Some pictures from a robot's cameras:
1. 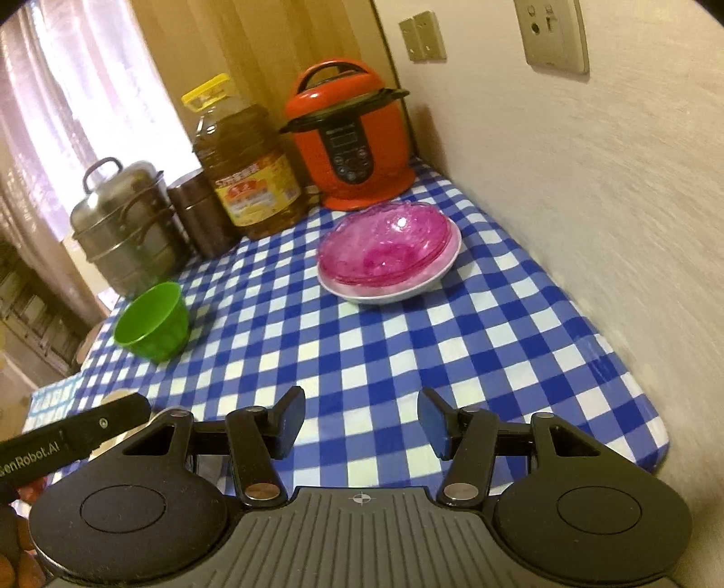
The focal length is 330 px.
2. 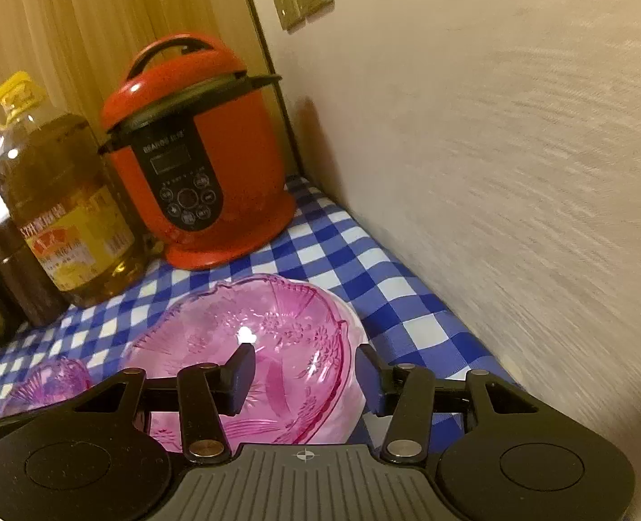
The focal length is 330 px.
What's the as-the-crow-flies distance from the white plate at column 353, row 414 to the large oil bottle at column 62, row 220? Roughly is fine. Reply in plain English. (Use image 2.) approx 412 mm
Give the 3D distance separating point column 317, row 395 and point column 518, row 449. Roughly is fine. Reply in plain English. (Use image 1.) roughly 298 mm
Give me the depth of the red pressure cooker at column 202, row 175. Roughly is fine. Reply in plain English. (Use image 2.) Somewhere near 337 mm.
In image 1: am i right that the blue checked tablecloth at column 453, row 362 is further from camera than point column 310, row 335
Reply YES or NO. NO.
